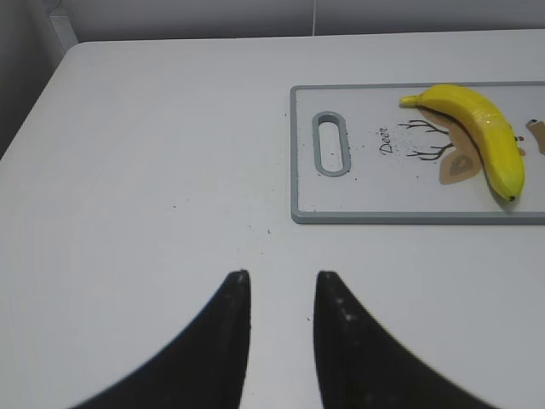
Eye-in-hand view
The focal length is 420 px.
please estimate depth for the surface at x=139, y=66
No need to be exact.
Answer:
Maybe 62 cm.
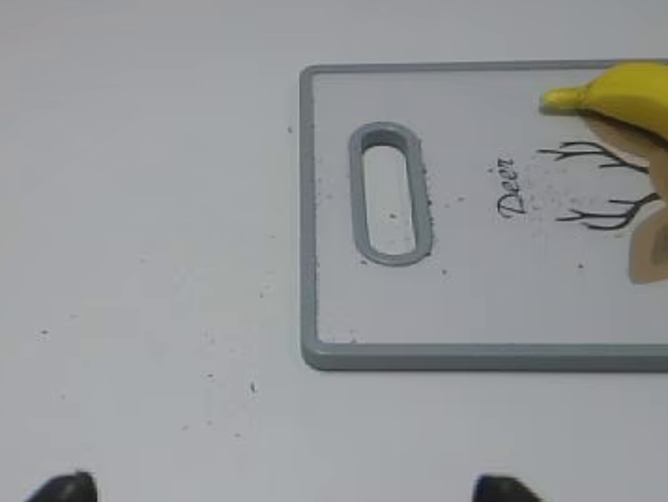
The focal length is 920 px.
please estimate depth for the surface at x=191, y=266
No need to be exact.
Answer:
Maybe 46 cm.
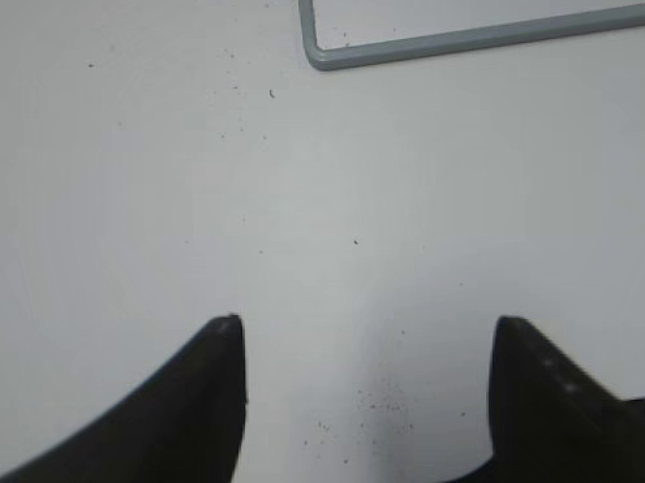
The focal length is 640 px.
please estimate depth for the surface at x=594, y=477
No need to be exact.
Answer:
Maybe 7 cm.
